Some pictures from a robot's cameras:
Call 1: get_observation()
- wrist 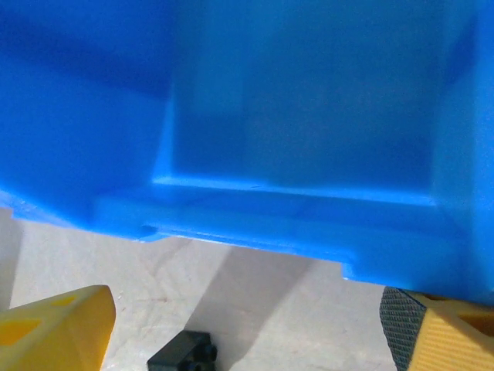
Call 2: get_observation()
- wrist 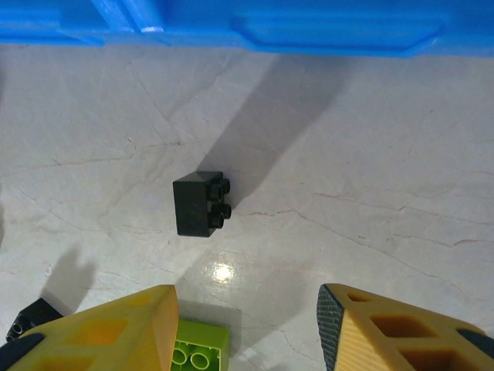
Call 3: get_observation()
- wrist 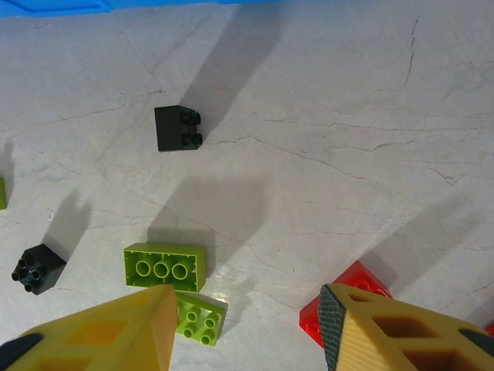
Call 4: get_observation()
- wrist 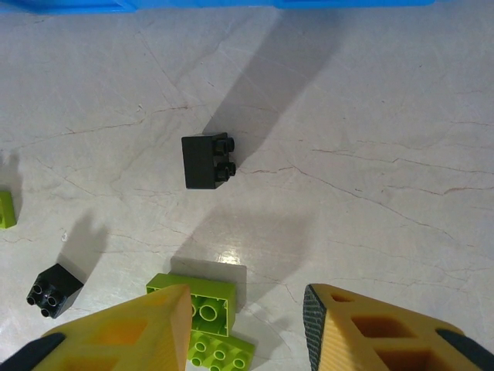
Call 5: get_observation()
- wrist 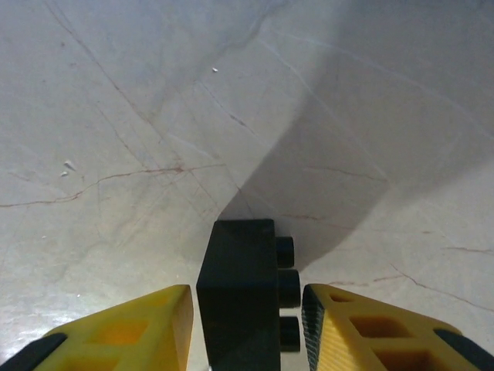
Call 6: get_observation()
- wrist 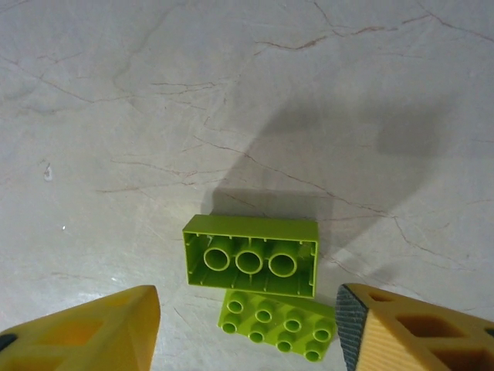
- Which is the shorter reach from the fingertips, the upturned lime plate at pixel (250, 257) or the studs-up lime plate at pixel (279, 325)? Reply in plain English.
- Given the upturned lime plate at pixel (250, 257) and the studs-up lime plate at pixel (279, 325), the closer one to the gripper is the upturned lime plate.
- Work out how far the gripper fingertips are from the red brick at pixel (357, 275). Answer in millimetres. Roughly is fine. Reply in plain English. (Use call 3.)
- The red brick at pixel (357, 275) sits 145 mm from the gripper's fingertips.
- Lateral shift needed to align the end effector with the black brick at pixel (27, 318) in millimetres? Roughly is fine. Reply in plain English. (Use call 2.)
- The off-center distance of the black brick at pixel (27, 318) from the gripper centerline is 171 mm left.
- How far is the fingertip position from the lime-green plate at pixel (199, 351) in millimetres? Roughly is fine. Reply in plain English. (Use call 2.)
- From the fingertips, the distance to the lime-green plate at pixel (199, 351) comes to 134 mm.
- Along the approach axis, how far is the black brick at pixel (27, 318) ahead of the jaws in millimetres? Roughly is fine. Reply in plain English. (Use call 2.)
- Counting only the direction the gripper points, the black brick at pixel (27, 318) is ahead of the jaw tips by 97 mm.
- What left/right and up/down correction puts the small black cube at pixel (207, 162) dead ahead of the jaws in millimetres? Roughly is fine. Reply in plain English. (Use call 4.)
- To point right at the small black cube at pixel (207, 162), I need to shift 23 mm left and 7 mm up.
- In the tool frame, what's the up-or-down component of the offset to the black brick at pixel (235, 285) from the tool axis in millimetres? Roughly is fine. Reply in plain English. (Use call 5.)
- In the gripper's frame, the black brick at pixel (235, 285) sits relative to its pointing line, up or down, at 22 mm up.
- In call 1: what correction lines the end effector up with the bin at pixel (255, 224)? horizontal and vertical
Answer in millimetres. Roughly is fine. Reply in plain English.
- Aligning the claw with the bin at pixel (255, 224) in the gripper's own frame takes 2 mm right and 22 mm up.
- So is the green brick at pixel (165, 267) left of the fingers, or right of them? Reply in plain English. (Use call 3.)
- Relative to the end effector, the green brick at pixel (165, 267) falls on the left.
